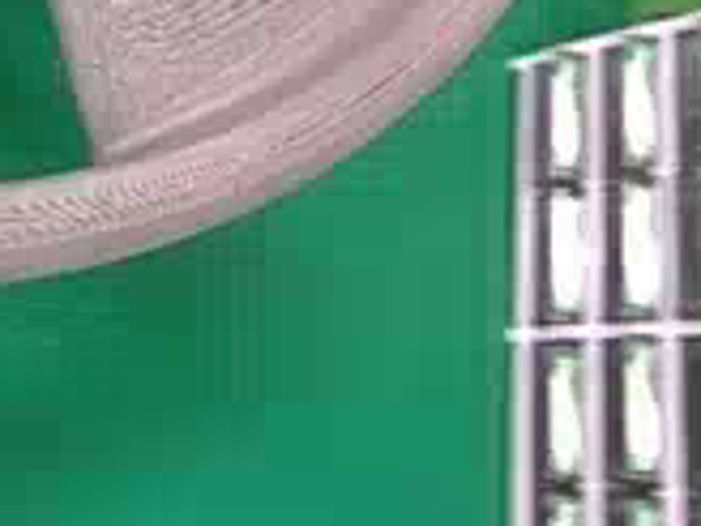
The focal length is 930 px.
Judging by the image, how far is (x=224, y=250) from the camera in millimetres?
365

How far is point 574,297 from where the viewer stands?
1.586 feet

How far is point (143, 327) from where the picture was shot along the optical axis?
0.33 m

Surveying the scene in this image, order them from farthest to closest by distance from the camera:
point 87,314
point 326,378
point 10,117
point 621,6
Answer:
point 621,6
point 326,378
point 87,314
point 10,117

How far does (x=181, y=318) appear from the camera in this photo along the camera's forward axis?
0.35 meters

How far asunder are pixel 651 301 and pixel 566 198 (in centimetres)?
7.4

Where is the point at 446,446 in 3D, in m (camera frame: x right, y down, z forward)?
(0.047, 0.090, 0.456)

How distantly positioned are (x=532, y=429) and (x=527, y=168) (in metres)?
0.14

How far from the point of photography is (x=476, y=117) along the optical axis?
0.50m

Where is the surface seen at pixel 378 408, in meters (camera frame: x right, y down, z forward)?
(0.013, 0.066, 0.422)

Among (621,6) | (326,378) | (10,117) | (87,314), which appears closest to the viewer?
(10,117)

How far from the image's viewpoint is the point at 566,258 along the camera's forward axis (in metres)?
0.49

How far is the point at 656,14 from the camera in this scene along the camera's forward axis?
0.64 meters

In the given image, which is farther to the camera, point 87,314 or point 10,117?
point 87,314

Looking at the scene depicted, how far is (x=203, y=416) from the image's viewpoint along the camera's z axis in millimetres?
350

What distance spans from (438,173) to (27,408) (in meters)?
0.25

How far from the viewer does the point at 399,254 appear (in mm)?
443

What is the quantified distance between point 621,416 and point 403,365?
4.47 inches

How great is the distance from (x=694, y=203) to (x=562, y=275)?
79 mm

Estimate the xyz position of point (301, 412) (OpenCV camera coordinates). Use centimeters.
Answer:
(-2.0, 6.2, 38.7)

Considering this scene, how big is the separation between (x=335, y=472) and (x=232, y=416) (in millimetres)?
62

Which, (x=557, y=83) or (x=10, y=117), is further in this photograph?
(x=557, y=83)
